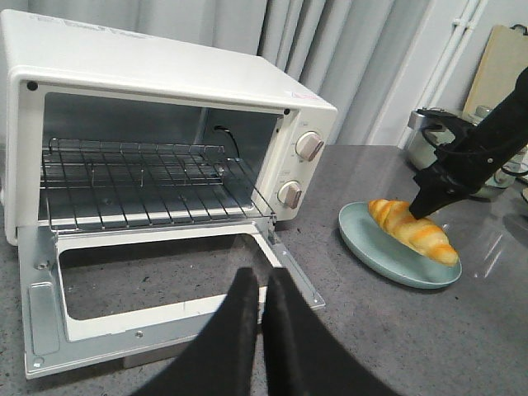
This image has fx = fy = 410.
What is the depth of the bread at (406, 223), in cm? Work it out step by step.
True span ≈ 15.0 cm
Edges: (372, 200), (458, 259)
Apparent span = √((458 - 372)² + (259 - 200)²) = 104 px
Depth = focal length · true span / apparent span = 410 · 15.0 / 104 = 59.1 cm
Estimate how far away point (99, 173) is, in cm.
54.6
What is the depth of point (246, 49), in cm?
78.4
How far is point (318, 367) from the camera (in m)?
0.068
